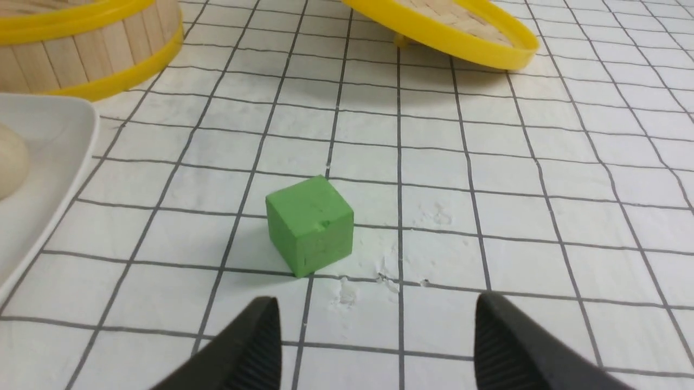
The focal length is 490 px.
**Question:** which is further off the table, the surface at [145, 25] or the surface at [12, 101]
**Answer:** The surface at [145, 25] is higher.

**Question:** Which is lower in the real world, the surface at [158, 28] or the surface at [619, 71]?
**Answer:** The surface at [619, 71] is lower.

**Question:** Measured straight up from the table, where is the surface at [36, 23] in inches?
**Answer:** Its height is 2.4 inches.

